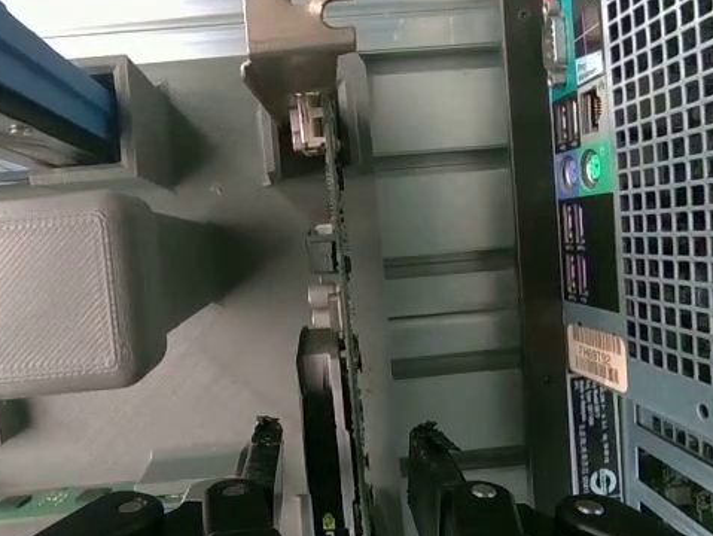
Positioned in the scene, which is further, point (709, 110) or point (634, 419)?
point (634, 419)

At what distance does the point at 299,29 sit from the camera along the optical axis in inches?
3.93

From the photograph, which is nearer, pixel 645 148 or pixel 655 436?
pixel 645 148

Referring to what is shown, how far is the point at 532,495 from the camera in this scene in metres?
0.228

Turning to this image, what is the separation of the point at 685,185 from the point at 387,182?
0.355 ft

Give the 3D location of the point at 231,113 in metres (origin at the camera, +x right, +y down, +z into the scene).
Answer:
(-0.047, -0.058, 0.219)

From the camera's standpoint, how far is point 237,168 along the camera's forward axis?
22.0 centimetres

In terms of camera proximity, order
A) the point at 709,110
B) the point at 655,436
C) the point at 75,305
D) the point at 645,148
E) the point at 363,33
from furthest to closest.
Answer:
the point at 363,33
the point at 655,436
the point at 645,148
the point at 709,110
the point at 75,305

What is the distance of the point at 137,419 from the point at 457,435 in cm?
12.5

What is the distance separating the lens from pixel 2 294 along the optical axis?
7.9cm

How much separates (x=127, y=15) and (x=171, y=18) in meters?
0.017

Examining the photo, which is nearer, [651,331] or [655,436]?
[651,331]

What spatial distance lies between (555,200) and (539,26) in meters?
0.063

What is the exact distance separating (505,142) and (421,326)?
0.261 ft

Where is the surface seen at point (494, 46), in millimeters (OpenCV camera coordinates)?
(54, -86, 230)

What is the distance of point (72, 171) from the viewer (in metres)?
0.172

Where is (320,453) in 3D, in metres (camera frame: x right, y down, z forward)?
(-0.009, 0.047, 0.150)

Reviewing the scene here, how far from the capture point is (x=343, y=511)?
15.1 cm

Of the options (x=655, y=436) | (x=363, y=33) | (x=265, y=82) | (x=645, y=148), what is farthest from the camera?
(x=363, y=33)

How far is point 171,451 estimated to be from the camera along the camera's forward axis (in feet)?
0.724

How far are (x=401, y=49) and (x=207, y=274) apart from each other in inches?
4.50

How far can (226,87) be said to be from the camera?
8.60 inches

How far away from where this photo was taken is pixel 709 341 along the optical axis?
0.144 meters
